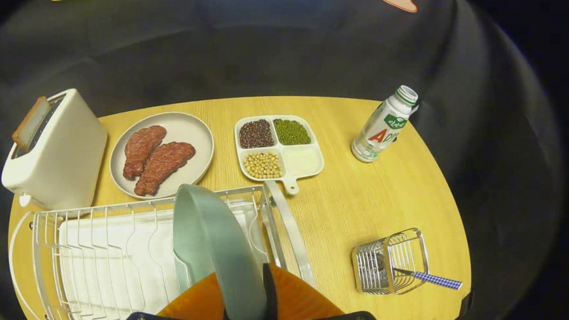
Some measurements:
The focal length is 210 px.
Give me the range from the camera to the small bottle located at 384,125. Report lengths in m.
0.349
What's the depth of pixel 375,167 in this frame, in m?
0.440
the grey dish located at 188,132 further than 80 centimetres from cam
No.
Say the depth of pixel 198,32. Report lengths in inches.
14.9
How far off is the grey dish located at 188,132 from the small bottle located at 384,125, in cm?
36.5
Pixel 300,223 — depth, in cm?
32.7
